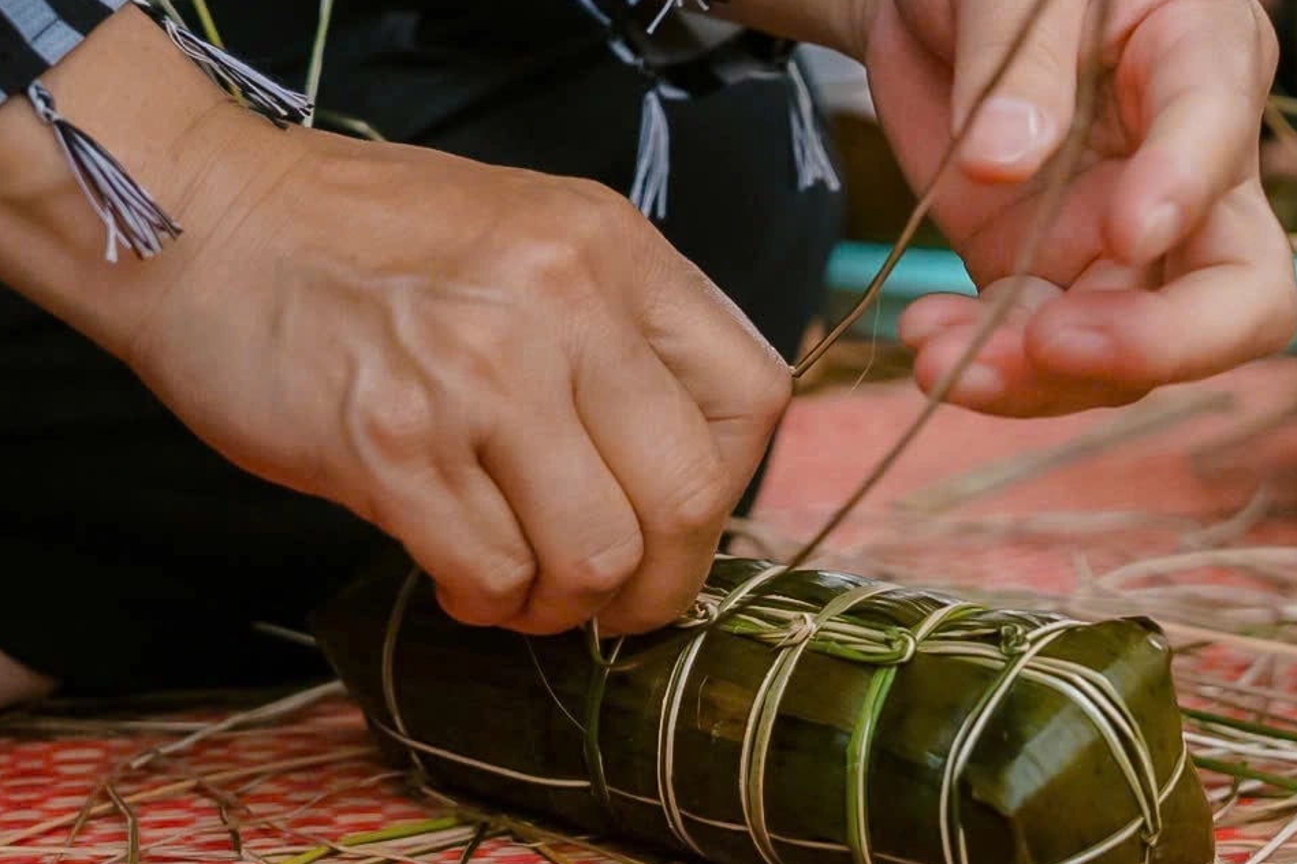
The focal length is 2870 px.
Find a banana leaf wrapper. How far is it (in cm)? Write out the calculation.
Location: (819, 744)
Endpoints: (328, 658), (1203, 804)
Size in pixels = sqrt((1203 - 328)**2 + (804 - 658)**2) = 887 px
Real size ~ 16.0 cm
Distance = focal length * real size / size in pixels = 2870 * 16.0 / 887 = 51.8 cm
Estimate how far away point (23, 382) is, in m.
0.65
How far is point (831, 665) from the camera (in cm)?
52.2
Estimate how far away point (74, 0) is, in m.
0.49
